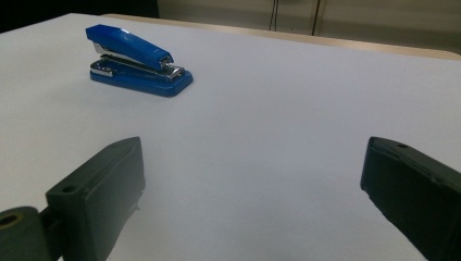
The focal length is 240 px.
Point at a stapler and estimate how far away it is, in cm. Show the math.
Location: (133, 66)
Opposite edges: (132, 88), (142, 39)
Size in the image = √((142 − 132)² + (88 − 39)²) = 50 px
True size ≈ 5.7 cm
Distance = focal length × true size / size in the image = 240 × 5.7 / 50 = 27.4 cm
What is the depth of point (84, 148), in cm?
20.5
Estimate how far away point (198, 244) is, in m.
0.140
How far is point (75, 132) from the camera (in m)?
0.222
